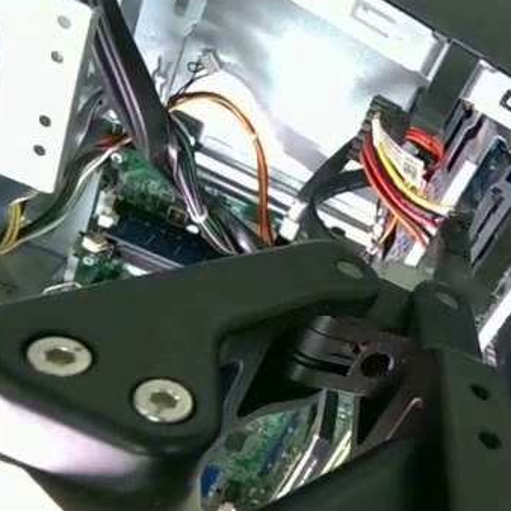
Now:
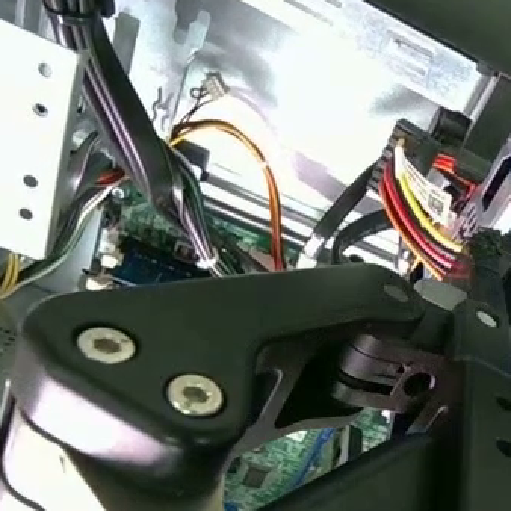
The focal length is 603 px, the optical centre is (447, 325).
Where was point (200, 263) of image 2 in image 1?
[190, 225]
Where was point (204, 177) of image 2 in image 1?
[198, 147]
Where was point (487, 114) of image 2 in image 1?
[441, 74]
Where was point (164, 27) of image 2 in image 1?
[165, 1]
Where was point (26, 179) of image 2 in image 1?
[41, 118]
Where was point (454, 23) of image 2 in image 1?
out of view
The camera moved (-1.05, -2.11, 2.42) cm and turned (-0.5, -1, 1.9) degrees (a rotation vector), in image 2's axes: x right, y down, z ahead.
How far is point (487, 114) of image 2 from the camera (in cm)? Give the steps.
Same point in image 1: (441, 74)
Lens distortion: small
With the camera's turn undone = (441, 74) rotated by (0.5, 1, -1.9) degrees = (443, 68)
Disparity in y = 68 - 114 = -46 px
Pixels from centre = 68 - 325 = -257 px
Depth = (focal length * move down - pixels from centre * move ahead) / disparity = (603 * (-2.11) - (-257) * 2.42) / (-46) = (-1272.33 - (-621.94)) / (-46) = -650.39 / (-46) = 14.1 cm
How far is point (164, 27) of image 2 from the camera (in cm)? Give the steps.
Same point in image 1: (165, 1)
Lens distortion: too large to triangulate
Depth ≈ 22.4 cm
